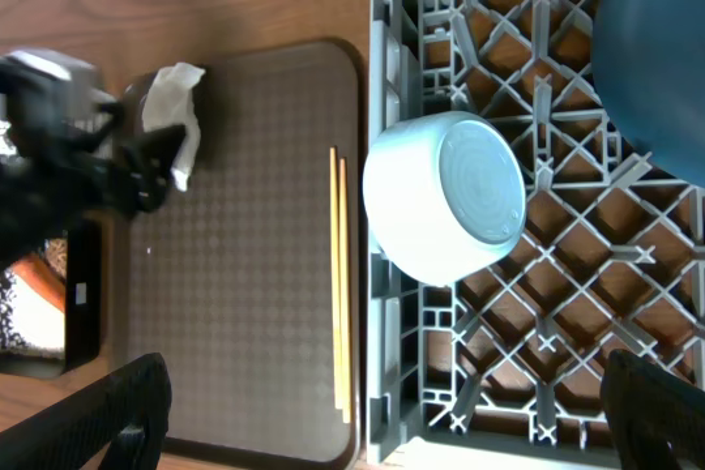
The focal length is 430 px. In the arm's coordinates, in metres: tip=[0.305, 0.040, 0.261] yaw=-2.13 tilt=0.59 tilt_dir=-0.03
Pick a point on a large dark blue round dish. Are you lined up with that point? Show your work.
Large dark blue round dish: at (703, 60)
Spot straight below the gripper: (494, 298)
Gap right in the picture ≈ 0.119 m
Gap up in the picture ≈ 0.136 m
Picture right, in the arm's axes = (cos(yaw), sin(yaw)) = (cos(-2.13), sin(-2.13)) = (-0.531, -0.848)
Picture up, in the arm's axes = (-sin(yaw), cos(yaw)) = (0.848, -0.531)
Move = gap right · picture right + gap up · picture up = 0.119 · (-0.531, -0.848) + 0.136 · (0.848, -0.531) = (0.052, -0.173) m
Target = tip + move = (0.305, 0.040) + (0.052, -0.173) = (0.357, -0.133) m
Length of the move = √(0.052² + (-0.173)²) = 0.181 m
Lined up (within 0.02 m)? 0.181 ≥ 0.02, so no
